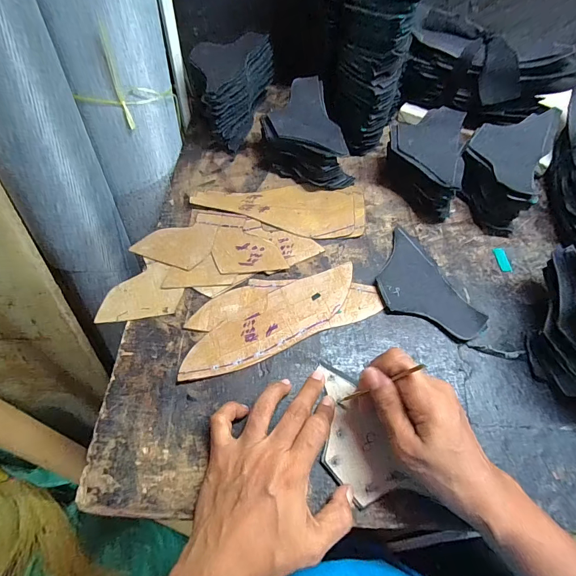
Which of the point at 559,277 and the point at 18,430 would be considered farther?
the point at 18,430

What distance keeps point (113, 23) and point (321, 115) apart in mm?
247

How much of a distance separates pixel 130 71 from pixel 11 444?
480mm

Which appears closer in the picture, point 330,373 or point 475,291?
point 330,373

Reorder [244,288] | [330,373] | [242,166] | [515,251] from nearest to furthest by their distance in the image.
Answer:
[330,373], [244,288], [515,251], [242,166]

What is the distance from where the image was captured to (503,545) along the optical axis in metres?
0.22

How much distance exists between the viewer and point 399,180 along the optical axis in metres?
0.45

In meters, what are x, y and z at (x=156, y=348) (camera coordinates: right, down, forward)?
(-0.130, 0.060, 0.336)

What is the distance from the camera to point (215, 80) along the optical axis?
1.426 feet

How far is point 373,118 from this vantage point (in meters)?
0.45

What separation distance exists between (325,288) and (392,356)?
0.457ft

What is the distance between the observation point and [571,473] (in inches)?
11.50

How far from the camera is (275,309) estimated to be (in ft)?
1.19

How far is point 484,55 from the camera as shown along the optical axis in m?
0.43

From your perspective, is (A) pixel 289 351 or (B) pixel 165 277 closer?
(A) pixel 289 351

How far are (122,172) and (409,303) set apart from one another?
1.324 feet

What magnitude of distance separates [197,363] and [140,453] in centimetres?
8.6

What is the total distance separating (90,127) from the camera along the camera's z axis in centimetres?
41.8

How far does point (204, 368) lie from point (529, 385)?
0.32 m

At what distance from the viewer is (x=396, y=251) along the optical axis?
40.9cm

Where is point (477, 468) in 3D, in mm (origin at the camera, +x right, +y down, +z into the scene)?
(130, 124, 233)

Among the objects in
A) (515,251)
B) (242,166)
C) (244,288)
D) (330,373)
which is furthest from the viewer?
(242,166)

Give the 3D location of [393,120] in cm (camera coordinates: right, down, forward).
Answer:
(16.7, -26.5, 53.7)
